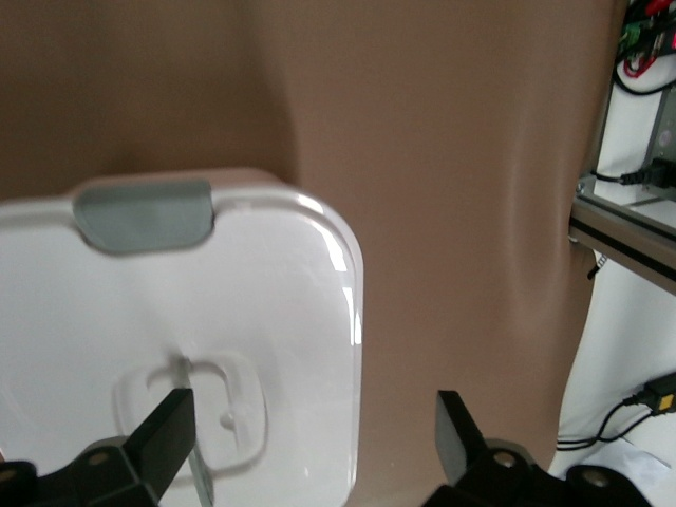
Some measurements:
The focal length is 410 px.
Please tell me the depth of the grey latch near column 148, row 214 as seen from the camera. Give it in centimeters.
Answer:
Roughly 20.5 cm.
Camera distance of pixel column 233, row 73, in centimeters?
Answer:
Estimated at 32.6 cm.
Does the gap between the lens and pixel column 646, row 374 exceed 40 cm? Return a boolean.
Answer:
true
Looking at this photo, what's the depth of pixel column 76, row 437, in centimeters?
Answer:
Looks like 26.3 cm.
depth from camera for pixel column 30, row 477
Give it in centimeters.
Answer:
It's 9.7 cm away.
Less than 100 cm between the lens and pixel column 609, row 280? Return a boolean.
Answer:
true
